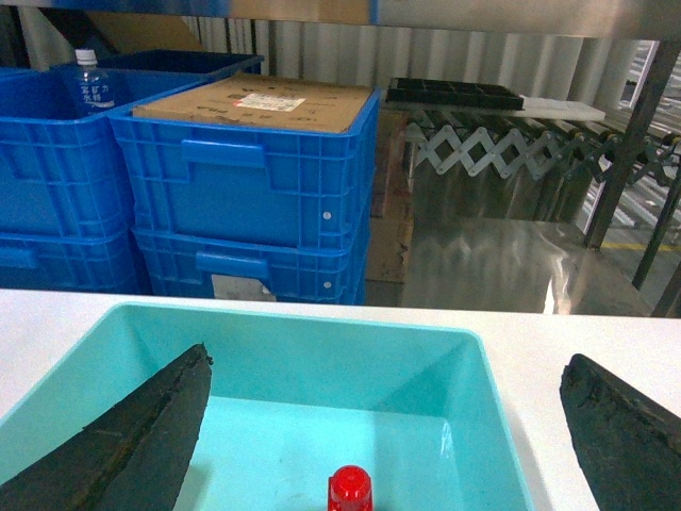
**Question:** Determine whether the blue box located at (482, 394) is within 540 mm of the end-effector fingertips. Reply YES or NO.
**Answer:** YES

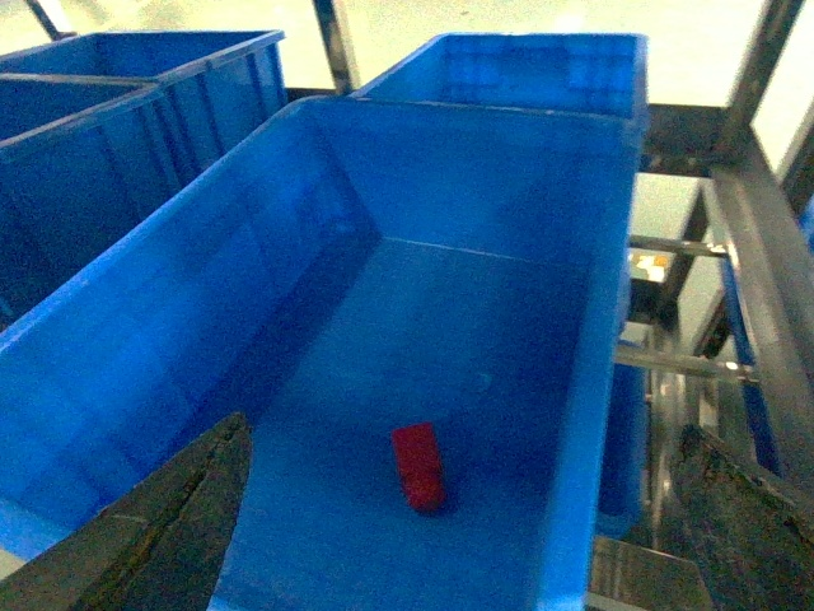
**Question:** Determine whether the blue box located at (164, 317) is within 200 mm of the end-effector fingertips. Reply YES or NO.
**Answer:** NO

